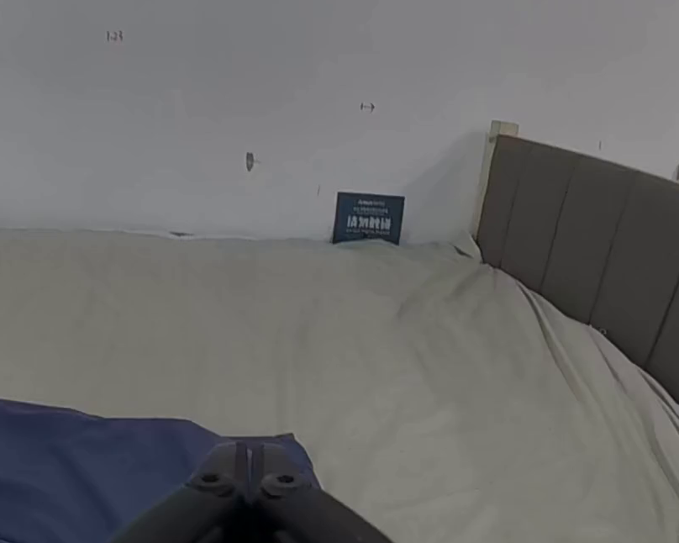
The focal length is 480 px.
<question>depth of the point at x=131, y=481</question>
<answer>around 36.9 cm</answer>
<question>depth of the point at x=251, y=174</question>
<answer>around 109.8 cm</answer>
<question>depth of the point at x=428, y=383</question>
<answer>around 59.7 cm</answer>
